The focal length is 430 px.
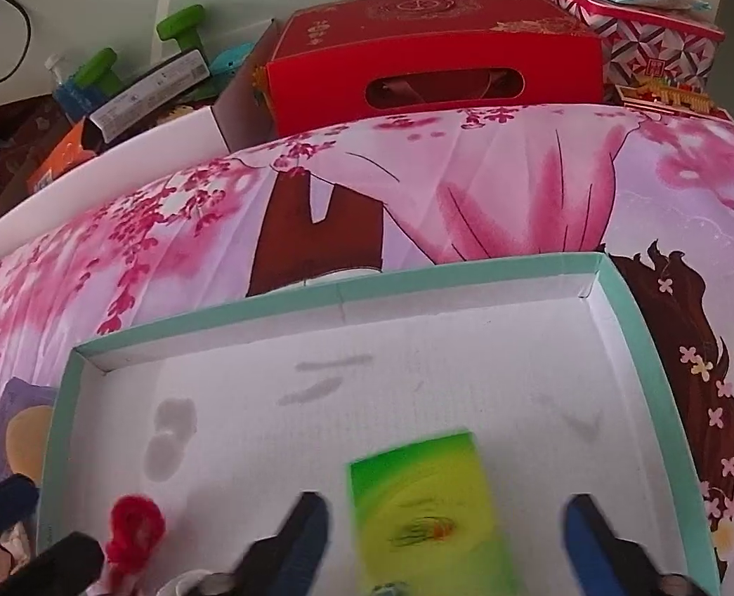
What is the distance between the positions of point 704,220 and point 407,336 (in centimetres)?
20.0

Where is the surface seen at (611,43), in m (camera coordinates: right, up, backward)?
(0.255, 0.313, -0.380)

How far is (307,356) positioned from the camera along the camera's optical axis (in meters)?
0.203

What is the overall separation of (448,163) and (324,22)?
30.7cm

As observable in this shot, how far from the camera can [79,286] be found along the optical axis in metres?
0.296

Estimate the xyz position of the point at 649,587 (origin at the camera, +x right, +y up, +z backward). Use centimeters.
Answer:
(5.0, -5.0, -5.2)

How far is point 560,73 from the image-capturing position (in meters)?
0.363

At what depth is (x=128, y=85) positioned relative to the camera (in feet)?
1.227

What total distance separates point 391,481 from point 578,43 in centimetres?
43.0

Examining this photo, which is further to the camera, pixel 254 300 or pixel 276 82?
pixel 276 82

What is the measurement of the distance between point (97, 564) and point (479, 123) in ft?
1.118

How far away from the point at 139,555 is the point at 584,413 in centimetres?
20.2

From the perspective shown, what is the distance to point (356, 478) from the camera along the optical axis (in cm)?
14.1

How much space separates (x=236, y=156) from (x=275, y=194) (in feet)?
0.284

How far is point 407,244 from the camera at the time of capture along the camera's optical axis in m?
0.237

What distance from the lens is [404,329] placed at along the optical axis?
20.0 centimetres

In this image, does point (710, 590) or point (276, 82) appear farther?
point (276, 82)

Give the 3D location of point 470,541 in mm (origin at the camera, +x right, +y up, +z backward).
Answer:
(31, -75, -115)

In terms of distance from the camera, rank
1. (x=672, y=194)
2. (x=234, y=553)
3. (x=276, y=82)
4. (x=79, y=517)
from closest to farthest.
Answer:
(x=234, y=553), (x=79, y=517), (x=672, y=194), (x=276, y=82)

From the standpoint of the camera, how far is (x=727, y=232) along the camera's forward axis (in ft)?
0.651

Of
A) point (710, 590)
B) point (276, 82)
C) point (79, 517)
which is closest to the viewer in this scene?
point (710, 590)

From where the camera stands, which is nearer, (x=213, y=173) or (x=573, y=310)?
(x=573, y=310)

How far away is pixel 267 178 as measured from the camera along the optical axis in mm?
307
